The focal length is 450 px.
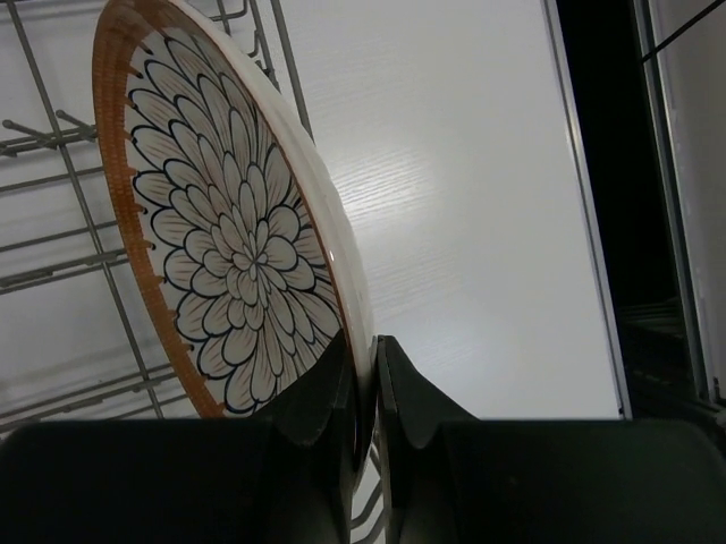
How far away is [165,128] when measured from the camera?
204mm

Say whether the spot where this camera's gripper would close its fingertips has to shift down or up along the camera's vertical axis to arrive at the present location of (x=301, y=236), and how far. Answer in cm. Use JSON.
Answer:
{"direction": "up", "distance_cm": 3.7}

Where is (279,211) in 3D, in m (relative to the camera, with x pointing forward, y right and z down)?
(0.172, -0.035, -0.025)

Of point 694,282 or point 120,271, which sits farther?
point 694,282

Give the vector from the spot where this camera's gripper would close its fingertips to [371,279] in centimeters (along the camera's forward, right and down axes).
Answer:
(26.9, 0.3, -2.0)

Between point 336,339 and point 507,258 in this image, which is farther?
point 507,258

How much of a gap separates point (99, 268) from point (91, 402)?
4.28 inches

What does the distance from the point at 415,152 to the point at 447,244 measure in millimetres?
92

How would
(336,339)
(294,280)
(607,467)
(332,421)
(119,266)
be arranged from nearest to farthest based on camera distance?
1. (607,467)
2. (332,421)
3. (336,339)
4. (294,280)
5. (119,266)

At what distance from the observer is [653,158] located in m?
0.585

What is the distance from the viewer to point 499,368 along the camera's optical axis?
0.470m

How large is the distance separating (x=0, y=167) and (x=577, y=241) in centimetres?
51.6

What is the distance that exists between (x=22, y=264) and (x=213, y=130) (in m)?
0.255

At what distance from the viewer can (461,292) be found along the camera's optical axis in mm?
445

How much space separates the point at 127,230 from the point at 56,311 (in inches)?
6.50

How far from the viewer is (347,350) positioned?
12.1 centimetres

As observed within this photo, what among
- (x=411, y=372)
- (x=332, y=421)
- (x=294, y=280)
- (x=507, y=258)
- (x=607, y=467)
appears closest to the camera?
(x=607, y=467)

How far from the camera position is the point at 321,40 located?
1.245 ft

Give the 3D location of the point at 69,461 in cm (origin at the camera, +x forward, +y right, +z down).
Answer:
(3.2, -2.2, 1.3)

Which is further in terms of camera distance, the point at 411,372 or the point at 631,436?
the point at 411,372

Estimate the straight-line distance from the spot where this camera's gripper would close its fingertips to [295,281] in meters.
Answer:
0.047

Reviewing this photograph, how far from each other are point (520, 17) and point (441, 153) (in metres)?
0.155

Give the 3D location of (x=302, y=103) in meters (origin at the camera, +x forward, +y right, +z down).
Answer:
(0.380, -0.059, -0.149)

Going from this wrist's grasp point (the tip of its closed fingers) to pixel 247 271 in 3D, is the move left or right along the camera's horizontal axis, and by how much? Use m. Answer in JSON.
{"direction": "left", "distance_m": 0.054}

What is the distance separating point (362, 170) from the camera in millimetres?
403

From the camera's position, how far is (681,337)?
2.232 feet

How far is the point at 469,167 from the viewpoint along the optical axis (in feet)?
1.411
